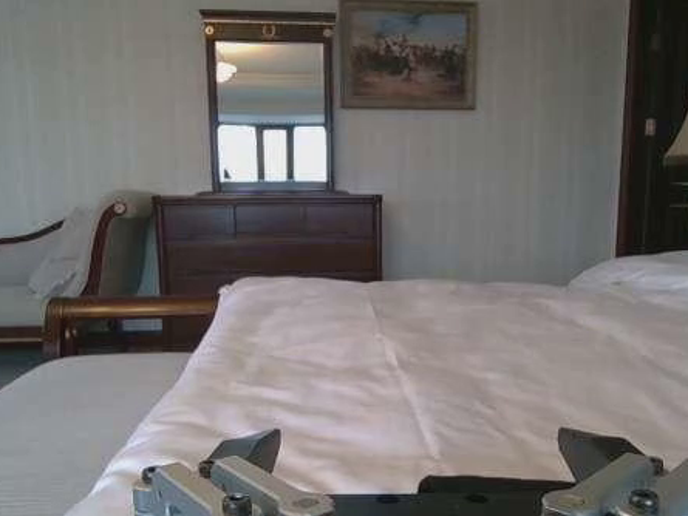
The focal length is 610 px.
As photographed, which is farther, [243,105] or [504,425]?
[243,105]

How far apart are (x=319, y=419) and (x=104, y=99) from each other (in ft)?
10.994

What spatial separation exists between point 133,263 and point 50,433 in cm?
232.9

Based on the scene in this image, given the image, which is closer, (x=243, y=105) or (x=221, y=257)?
(x=221, y=257)

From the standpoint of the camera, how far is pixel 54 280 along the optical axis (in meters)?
3.024

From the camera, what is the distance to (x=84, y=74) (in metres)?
3.520

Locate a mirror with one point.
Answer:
(268, 99)

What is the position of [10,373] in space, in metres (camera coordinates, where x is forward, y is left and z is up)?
(3.074, 1.635, -0.570)

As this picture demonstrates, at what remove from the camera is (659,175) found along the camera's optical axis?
11.781 ft

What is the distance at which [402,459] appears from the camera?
517 mm

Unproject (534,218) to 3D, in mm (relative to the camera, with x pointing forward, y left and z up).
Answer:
(3748, -1186, 244)

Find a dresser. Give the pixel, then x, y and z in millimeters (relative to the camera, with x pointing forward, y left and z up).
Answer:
(265, 241), at (3173, 396, 78)

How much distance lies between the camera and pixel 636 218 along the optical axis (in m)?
3.649

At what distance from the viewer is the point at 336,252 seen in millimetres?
3201

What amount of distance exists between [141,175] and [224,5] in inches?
41.47

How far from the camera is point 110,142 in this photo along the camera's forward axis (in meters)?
3.557

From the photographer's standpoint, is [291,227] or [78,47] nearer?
[291,227]

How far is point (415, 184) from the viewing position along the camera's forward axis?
368.3 cm

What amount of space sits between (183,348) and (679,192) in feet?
9.871
